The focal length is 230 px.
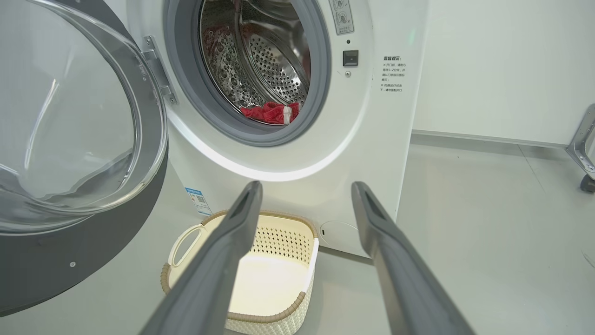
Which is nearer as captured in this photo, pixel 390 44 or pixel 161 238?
pixel 390 44

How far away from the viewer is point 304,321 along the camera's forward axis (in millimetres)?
479

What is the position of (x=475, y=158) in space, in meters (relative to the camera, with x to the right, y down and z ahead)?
(0.699, -0.101, 0.866)

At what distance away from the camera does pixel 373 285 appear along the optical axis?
519mm

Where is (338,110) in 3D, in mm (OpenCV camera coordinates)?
(69, -124, 382)

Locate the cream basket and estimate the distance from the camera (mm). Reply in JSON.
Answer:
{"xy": [279, 316], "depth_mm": 378}

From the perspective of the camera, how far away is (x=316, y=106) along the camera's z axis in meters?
0.388

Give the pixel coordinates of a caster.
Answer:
(588, 183)

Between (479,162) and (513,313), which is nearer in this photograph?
(513,313)

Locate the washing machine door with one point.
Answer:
(70, 260)

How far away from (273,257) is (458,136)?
83.3 centimetres

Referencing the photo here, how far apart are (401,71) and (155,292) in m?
0.708

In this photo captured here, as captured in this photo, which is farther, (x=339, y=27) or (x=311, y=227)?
(x=311, y=227)

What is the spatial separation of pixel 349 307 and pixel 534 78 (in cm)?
89.4

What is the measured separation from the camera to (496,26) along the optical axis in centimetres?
63.6

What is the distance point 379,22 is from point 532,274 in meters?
0.627

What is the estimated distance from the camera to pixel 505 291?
1.526 feet

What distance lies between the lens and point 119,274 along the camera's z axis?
0.614 meters

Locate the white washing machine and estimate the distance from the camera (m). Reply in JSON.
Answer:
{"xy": [372, 140], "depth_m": 0.369}

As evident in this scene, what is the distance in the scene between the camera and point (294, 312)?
1.267 feet

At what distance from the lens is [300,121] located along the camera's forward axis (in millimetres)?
416
